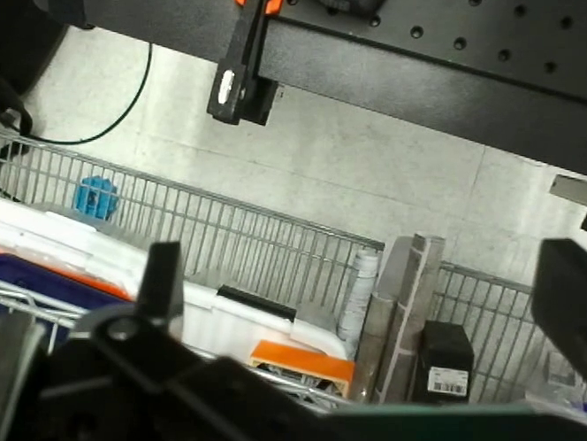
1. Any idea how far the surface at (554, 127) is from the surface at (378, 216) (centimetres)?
79.2 centimetres
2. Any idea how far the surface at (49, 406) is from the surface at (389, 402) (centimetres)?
95.9 centimetres
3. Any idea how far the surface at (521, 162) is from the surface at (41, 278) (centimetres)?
78.7 centimetres
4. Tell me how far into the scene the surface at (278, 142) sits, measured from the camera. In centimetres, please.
119.0 centimetres
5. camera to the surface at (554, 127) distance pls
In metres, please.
0.388 metres
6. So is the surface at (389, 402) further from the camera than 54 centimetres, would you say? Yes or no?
yes
